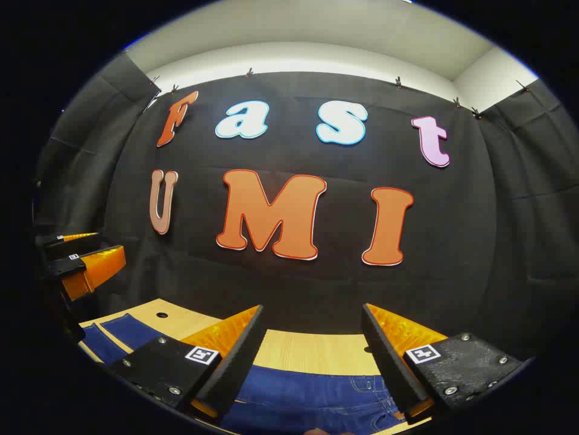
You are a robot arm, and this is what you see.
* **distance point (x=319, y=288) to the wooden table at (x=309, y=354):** 11.0 inches.
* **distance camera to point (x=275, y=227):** 25.4 inches.
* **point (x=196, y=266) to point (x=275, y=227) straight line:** 15.0 inches.
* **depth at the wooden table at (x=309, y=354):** 19.1 inches.
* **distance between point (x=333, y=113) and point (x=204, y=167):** 22.0 inches.
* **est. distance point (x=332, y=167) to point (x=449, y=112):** 28.8 inches.
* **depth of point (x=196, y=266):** 27.3 inches.
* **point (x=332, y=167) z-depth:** 25.0 inches.
